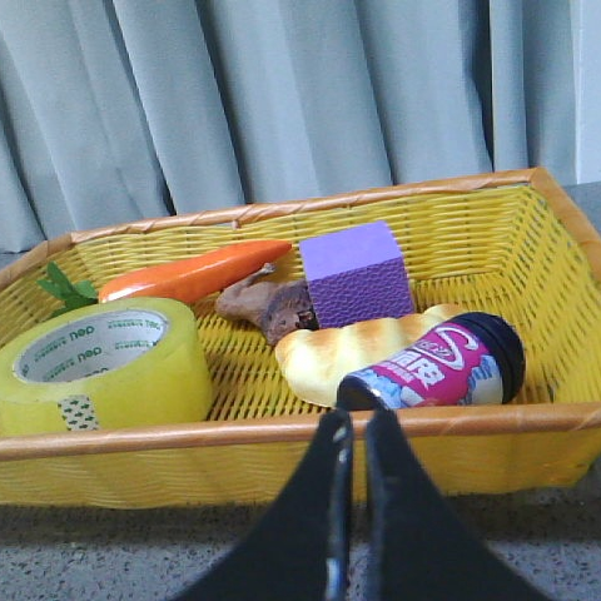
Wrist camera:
The gripper's remaining advance to be level with the purple block is two hundred forty millimetres.
For the fingers to line up with the orange toy carrot, the hand should shift one hundred fifteen millimetres to the left.
To line up with the yellow basket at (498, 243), the gripper must shift right.
